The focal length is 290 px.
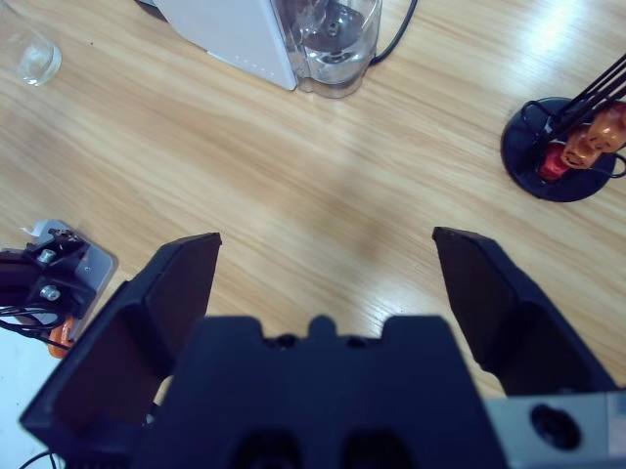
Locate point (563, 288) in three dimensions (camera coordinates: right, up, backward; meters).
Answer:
(0.239, -0.040, -0.283)

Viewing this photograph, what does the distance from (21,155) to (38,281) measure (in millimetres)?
206

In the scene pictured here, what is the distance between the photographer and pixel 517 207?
0.969ft

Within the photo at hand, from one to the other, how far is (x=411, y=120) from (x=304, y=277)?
20.7cm

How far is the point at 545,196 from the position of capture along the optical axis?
0.940ft

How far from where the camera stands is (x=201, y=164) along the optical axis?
34.3cm

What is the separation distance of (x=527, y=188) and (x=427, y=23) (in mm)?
216

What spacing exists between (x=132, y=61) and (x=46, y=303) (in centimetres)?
31.2

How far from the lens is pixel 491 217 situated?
0.30 m

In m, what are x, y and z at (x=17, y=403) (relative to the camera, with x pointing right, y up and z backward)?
(-0.389, -0.199, -0.352)

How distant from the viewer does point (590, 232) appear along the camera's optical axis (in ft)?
0.93

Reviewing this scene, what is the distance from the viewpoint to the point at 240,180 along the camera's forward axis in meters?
0.34

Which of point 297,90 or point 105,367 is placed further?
point 297,90

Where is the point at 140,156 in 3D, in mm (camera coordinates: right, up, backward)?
(-220, 112, -353)

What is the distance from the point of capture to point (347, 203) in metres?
0.32

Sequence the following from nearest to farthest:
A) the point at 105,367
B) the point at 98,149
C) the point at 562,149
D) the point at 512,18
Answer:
the point at 105,367 → the point at 562,149 → the point at 512,18 → the point at 98,149

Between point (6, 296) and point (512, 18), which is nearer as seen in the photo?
point (6, 296)

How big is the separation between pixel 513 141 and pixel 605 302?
7.20 inches

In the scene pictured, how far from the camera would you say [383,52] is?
32.5cm

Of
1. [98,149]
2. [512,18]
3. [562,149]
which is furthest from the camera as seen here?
[98,149]

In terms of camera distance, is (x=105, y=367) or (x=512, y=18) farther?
(x=512, y=18)

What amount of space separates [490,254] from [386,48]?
33.1 cm

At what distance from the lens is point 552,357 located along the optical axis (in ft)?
0.22
